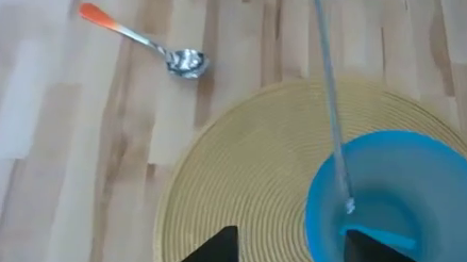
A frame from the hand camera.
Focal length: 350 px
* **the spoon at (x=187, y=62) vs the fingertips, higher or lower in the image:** Higher.
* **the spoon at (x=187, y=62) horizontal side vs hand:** Left.
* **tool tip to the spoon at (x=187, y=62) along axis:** 32.2 centimeters.
